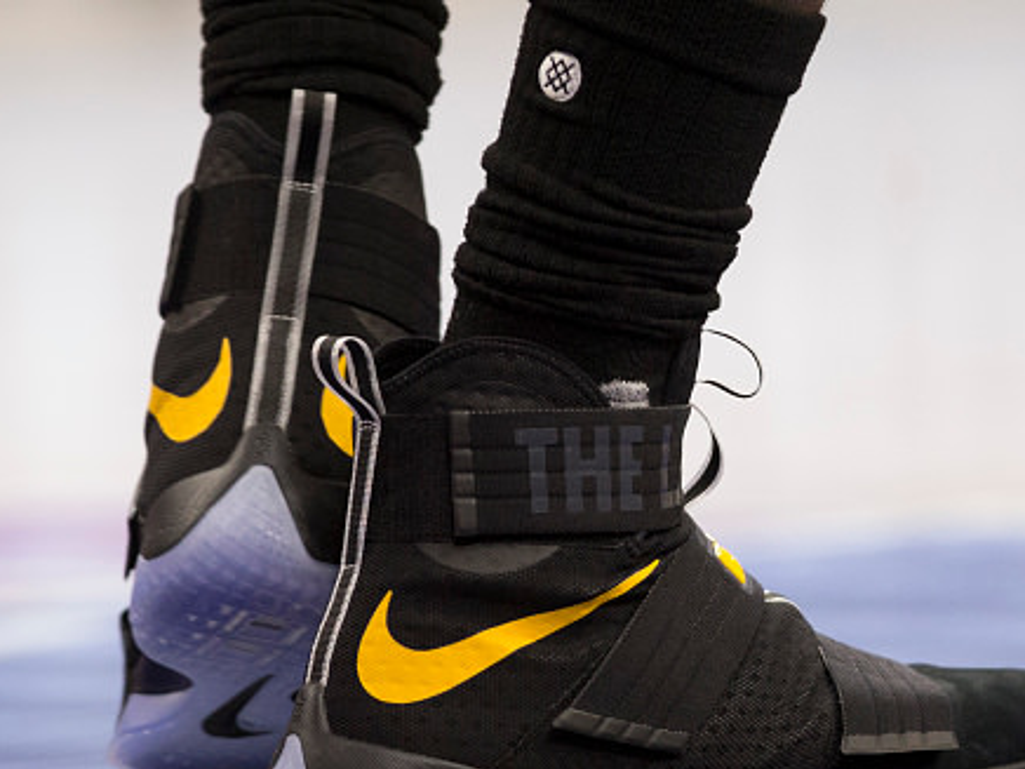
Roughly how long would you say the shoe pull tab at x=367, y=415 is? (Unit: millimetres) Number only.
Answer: 137
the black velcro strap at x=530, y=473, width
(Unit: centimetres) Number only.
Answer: 4.9
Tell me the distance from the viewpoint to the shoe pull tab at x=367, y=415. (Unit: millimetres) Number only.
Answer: 1177
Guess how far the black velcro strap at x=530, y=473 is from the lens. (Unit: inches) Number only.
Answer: 46.0
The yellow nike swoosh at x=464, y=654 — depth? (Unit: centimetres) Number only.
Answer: 116.8
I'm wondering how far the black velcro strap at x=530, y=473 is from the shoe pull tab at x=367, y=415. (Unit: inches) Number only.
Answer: 2.7
